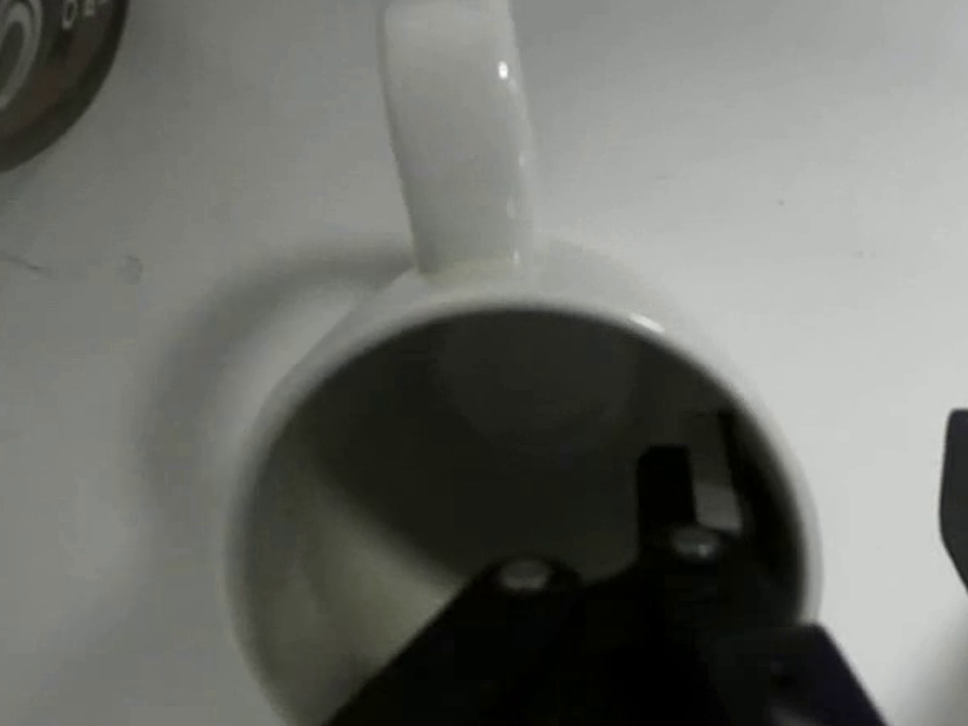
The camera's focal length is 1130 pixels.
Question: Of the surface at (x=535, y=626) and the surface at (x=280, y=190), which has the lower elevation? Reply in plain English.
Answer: The surface at (x=280, y=190) is lower.

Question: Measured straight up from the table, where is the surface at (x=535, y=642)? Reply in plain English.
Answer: It's 12.1 centimeters up.

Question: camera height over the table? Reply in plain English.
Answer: The camera is at 22.1 centimeters.

